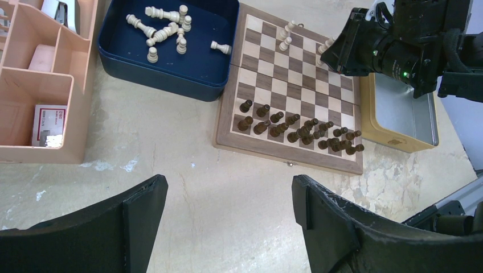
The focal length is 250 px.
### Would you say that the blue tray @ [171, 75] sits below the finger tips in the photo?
no

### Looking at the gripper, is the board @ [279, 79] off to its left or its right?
right

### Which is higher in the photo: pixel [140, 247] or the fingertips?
the fingertips

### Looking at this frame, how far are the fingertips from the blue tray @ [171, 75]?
24.8 centimetres

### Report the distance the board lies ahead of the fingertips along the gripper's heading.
30.1 centimetres

